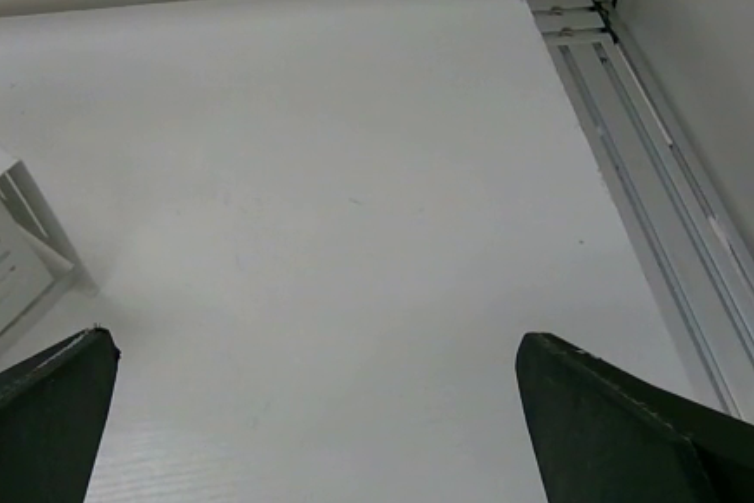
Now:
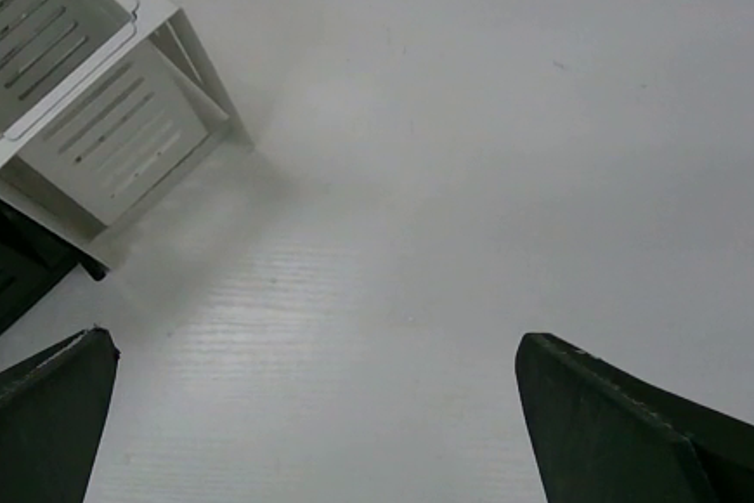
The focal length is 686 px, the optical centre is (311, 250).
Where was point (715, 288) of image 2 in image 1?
[501, 359]
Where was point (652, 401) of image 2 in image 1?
on the gripper
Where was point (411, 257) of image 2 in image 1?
[247, 369]
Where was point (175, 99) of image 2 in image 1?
[20, 245]
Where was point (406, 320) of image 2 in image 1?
[247, 424]
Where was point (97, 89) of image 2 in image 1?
out of view
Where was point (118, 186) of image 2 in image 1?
out of view
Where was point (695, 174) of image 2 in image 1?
[471, 272]
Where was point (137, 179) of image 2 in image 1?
out of view
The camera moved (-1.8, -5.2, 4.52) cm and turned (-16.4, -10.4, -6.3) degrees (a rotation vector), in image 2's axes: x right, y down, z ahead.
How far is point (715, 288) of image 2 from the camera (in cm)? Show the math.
Same point in image 1: (501, 359)
Lens distortion: small
Corrected for the turn = (501, 359) rotated by (16.4, 10.4, 6.3) degrees = (639, 191)
Shift in y = 191 - 288 = -97 px
Pixels from centre = 191 - 250 = -59 px
Depth = (focal length * move down - pixels from centre * move ahead) / shift = (686 * (-5.2) - (-59) * 4.52) / (-97) = (-3567.2 - (-266.68)) / (-97) = -3300.52 / (-97) = 34.0 cm
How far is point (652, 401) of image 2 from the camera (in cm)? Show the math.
Same point in image 1: it moves with the camera, so can't triangulate
Depth by eye ≈ 9.8 cm
